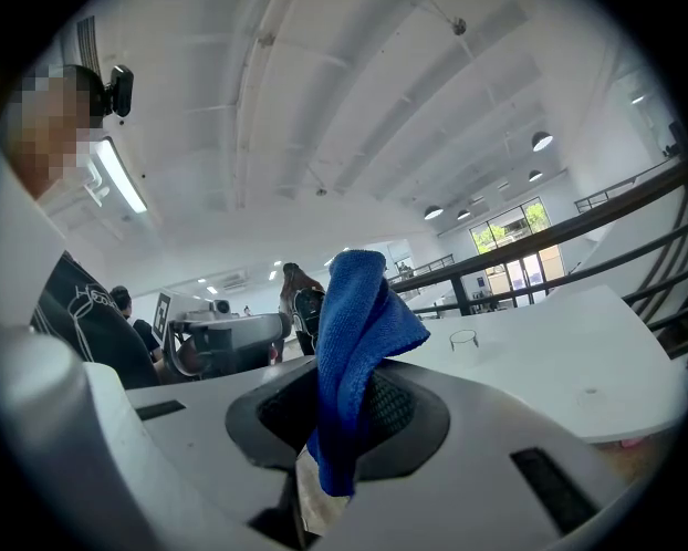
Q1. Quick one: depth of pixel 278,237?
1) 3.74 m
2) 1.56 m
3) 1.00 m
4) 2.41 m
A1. 1

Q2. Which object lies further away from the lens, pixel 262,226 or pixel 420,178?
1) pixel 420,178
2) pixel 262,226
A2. 1

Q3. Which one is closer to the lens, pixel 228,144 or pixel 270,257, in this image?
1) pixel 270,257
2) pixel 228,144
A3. 2

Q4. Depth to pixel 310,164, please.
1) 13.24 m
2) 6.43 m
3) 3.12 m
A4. 3

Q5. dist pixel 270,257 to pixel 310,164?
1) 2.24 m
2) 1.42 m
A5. 1

